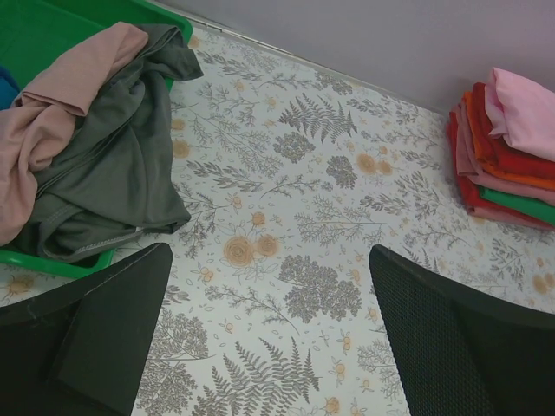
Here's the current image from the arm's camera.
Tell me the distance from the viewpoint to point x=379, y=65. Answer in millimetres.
661 mm.
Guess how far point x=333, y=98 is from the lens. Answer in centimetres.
61.7 cm.
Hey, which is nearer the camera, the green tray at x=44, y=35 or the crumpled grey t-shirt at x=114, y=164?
The crumpled grey t-shirt.
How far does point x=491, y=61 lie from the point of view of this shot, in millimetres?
650 mm.
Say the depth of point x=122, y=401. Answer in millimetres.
105 mm.
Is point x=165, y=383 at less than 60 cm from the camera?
Yes.
